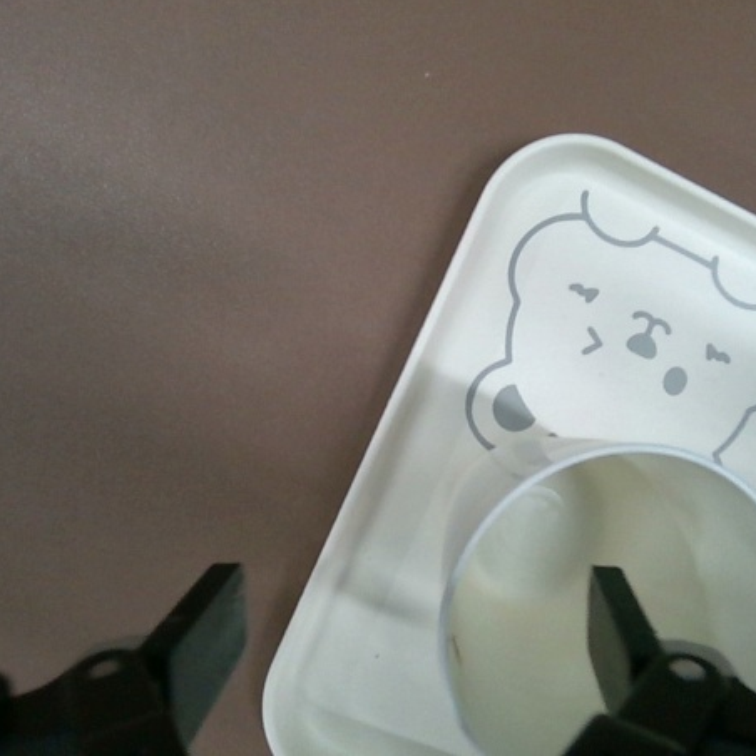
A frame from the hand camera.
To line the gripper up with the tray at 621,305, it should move 2.5 inches right and 3.0 inches up.
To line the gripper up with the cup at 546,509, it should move 1.5 inches right and 0.5 inches up.
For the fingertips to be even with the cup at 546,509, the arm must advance 1.7 inches.
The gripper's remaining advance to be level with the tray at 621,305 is 2.1 inches.
